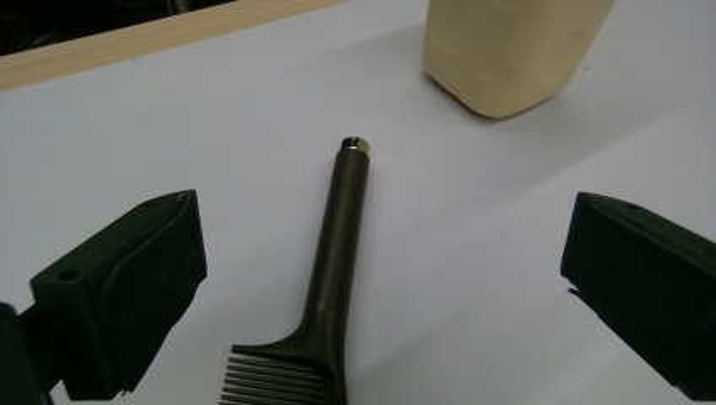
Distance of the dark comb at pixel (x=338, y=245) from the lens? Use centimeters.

around 16.4cm

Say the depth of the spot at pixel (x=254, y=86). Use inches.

around 10.1in

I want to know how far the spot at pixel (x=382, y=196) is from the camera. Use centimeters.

around 20.0cm

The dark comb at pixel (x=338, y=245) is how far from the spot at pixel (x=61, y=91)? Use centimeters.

around 24.0cm

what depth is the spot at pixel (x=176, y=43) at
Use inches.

around 13.0in

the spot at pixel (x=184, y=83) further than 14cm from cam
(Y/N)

Y

